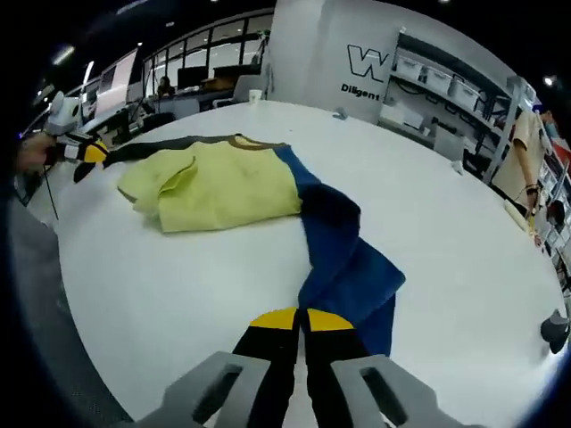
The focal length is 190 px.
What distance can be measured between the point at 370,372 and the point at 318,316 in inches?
1.89

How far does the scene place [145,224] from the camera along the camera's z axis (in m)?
0.205

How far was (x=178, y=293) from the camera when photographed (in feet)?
0.527

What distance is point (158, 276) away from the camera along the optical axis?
16.3cm

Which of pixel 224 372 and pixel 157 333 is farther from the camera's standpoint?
pixel 157 333

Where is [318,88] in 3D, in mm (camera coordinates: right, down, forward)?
(222, -1355, 1538)

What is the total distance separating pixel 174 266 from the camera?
182 millimetres

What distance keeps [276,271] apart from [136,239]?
19.4 centimetres

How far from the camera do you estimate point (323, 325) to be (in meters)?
0.085

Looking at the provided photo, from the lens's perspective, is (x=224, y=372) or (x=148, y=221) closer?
(x=224, y=372)

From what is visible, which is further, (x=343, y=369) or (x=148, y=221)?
(x=148, y=221)

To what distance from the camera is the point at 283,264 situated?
22.7cm

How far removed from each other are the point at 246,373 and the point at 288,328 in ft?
0.122

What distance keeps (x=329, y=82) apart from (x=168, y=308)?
205.3 cm

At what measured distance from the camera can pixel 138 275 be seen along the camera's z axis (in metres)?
0.152

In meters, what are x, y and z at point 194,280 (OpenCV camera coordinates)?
(-0.111, 0.063, 0.180)

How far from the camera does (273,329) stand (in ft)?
0.270
